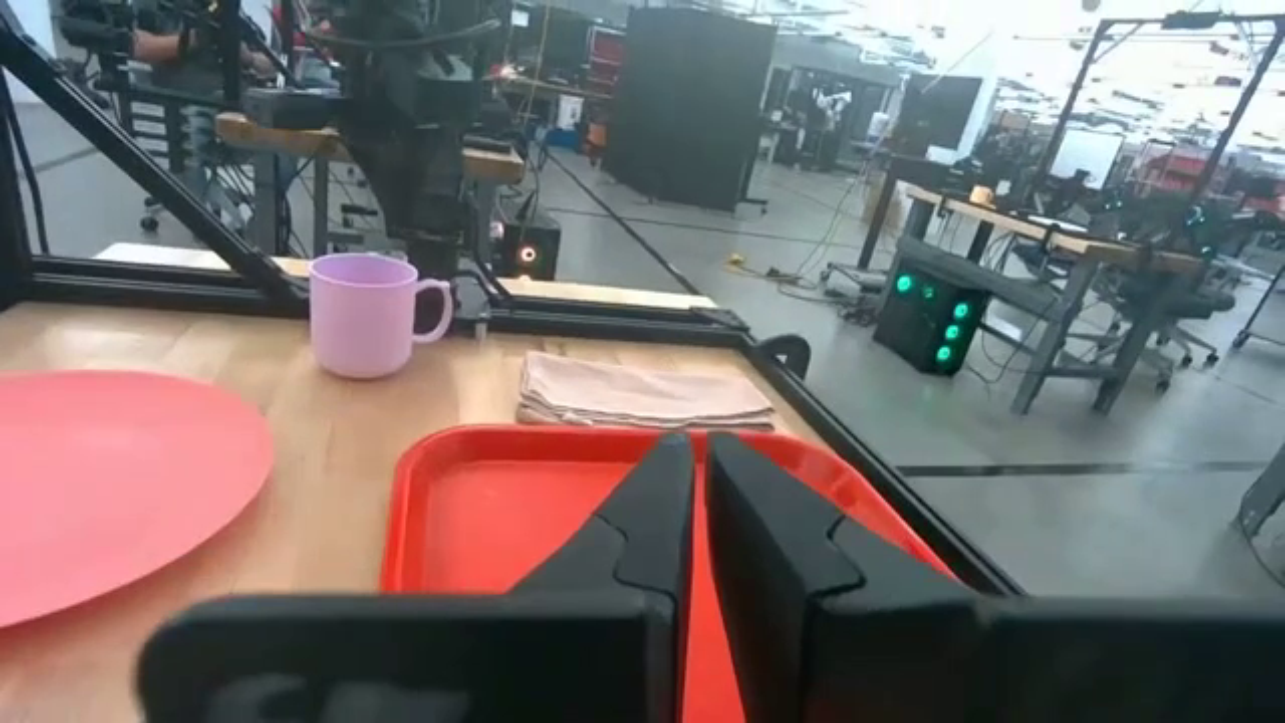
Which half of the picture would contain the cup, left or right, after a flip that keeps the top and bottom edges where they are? right
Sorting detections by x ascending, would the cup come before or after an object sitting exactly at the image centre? before
